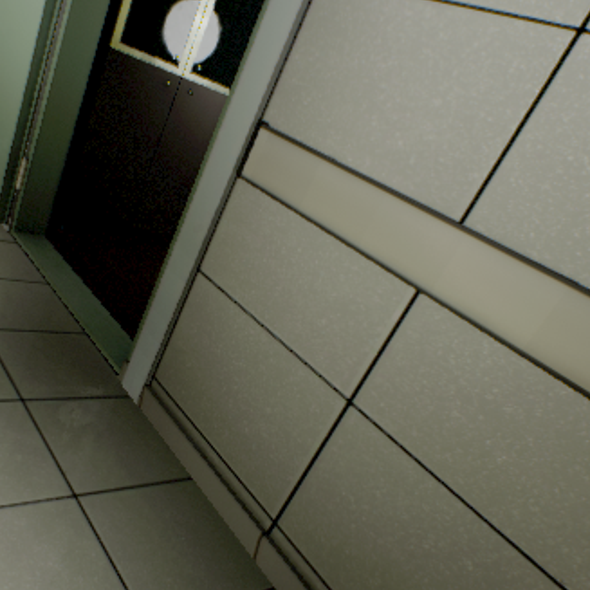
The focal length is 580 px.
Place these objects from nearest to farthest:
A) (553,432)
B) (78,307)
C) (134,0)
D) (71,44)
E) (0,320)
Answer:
1. (553,432)
2. (0,320)
3. (78,307)
4. (71,44)
5. (134,0)

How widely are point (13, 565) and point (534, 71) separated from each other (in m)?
1.72

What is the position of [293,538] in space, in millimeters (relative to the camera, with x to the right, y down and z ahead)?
(-10, 761, 1743)

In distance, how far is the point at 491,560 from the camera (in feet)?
4.52

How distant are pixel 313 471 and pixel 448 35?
1.21m

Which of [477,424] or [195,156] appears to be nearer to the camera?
[477,424]

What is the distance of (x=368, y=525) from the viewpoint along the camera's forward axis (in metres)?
1.59

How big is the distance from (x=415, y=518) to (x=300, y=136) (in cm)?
117

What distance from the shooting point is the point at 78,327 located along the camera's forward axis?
266cm

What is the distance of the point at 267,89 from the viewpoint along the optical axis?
198 cm

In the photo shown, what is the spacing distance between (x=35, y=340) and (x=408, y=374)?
1.64 metres

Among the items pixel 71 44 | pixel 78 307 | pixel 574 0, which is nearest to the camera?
pixel 574 0

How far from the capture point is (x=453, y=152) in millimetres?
1564

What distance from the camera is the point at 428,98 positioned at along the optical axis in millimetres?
1626

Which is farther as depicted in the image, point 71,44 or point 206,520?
point 71,44

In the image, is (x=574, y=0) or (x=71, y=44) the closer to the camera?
(x=574, y=0)

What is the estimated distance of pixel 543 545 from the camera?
1317 mm

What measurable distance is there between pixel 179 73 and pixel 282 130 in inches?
87.2

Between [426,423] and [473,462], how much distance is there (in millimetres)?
145

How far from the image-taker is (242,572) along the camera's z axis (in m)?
1.73

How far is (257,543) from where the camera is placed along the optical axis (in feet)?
5.93

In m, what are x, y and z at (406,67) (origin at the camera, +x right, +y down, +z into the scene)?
(0.27, -0.58, 1.68)

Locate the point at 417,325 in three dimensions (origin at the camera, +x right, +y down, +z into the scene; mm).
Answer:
(299, 89, 1568)
